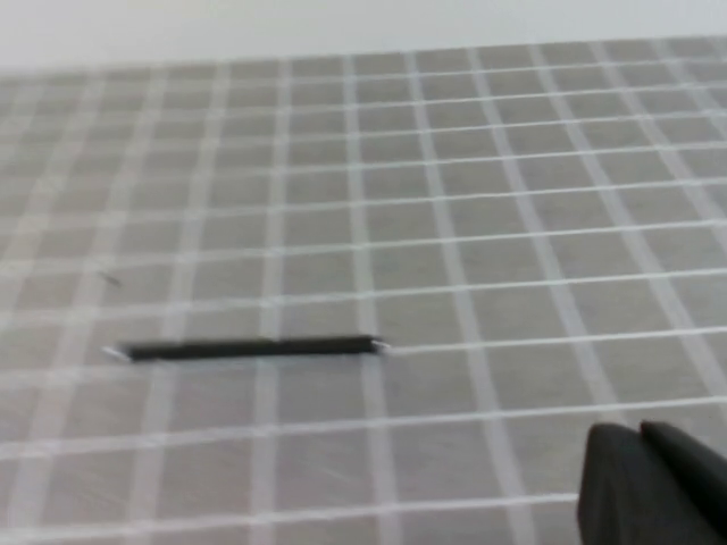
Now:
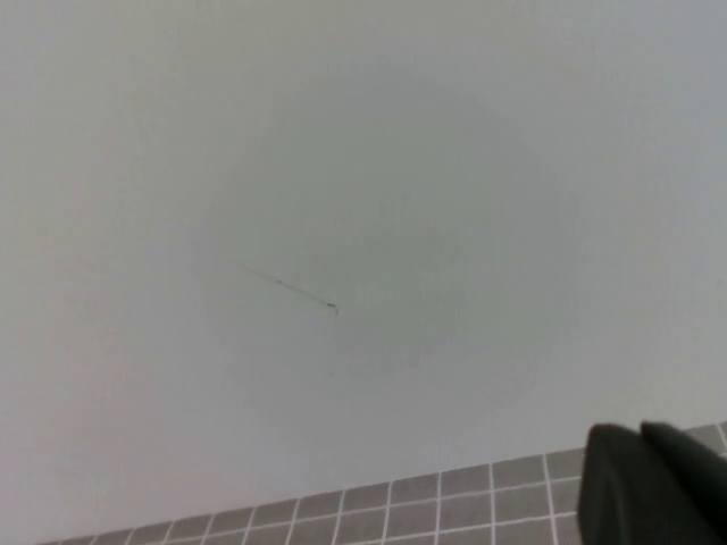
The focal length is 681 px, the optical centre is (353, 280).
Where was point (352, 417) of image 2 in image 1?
out of view
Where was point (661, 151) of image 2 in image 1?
out of view
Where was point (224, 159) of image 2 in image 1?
out of view
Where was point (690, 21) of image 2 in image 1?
out of view
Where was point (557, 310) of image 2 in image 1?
out of view
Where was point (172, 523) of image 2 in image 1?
out of view
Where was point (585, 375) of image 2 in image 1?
out of view
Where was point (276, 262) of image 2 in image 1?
out of view
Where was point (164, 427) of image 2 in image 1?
out of view
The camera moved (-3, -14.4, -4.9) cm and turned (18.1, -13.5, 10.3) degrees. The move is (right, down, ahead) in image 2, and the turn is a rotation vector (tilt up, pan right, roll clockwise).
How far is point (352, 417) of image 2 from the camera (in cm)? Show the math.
Match in image 1: out of view, so can't triangulate
Depth by eye ≈ 57.6 cm
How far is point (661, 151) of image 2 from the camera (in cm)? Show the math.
Match in image 1: out of view, so can't triangulate
Depth by eye ≈ 47.3 cm
